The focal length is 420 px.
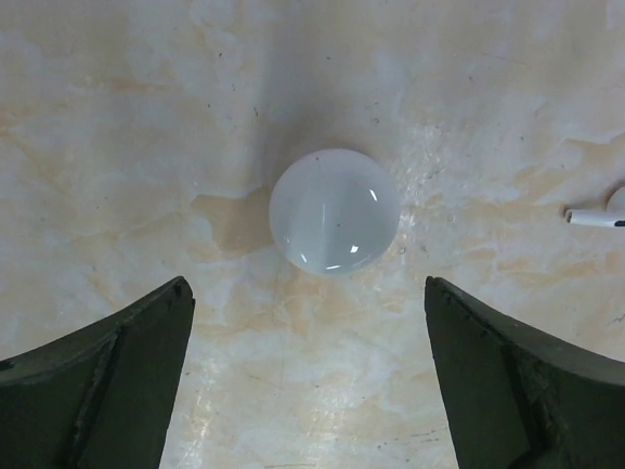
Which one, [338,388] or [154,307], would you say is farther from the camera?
[338,388]

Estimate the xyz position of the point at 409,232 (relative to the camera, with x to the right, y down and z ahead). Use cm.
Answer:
(4.1, -0.1, 18.0)

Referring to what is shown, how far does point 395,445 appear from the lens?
232 millimetres

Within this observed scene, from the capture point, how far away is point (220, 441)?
21.9 cm

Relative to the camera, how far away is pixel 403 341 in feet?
0.668

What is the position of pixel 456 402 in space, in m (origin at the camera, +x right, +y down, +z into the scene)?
(0.040, 0.047, 0.117)

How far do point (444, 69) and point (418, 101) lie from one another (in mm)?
14

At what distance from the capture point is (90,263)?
0.172 m

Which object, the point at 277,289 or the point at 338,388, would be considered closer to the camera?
the point at 277,289

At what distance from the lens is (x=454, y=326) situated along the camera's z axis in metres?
0.118

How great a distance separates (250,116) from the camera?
0.155 m

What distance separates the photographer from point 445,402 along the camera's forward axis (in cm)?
12.7

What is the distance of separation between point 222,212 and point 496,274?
4.92 inches

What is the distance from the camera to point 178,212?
0.167 meters

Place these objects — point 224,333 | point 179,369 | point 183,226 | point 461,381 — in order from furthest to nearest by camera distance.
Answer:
1. point 224,333
2. point 183,226
3. point 179,369
4. point 461,381

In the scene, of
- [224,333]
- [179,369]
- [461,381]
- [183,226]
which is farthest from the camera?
[224,333]

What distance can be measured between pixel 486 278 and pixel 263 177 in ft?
0.365

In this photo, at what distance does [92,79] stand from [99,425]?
0.380 feet

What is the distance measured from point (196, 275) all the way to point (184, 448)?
104mm

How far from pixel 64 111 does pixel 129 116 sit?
22 mm

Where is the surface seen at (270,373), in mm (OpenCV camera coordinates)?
(-20, 67, 204)

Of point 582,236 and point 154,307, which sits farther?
point 582,236

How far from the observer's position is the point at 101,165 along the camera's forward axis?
0.157 m
